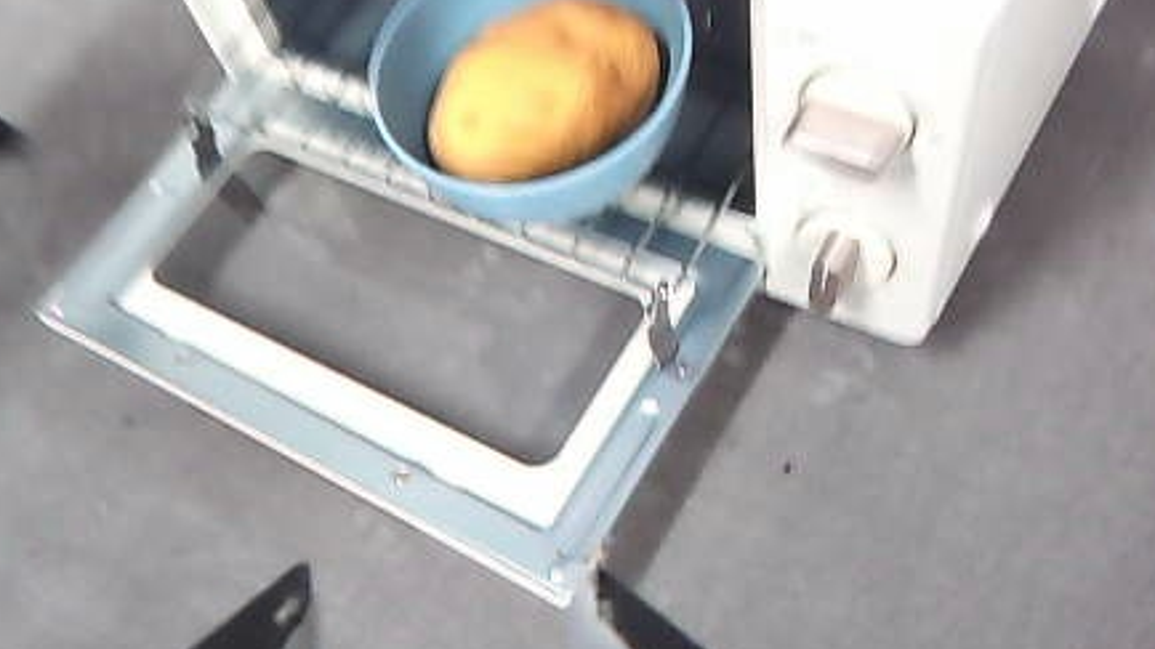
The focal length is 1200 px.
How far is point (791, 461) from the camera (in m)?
0.49
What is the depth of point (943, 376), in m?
0.49
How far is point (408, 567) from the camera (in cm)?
50.6
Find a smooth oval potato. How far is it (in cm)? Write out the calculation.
Pixel: (549, 86)
Endpoints: (426, 141), (658, 40)
Size in the image = sqrt((658 - 426)^2 + (141 - 40)^2) = 253 px
True size ≈ 9.3 cm
Distance = focal length * true size / size in the image = 1200 * 9.3 / 253 = 44.1 cm
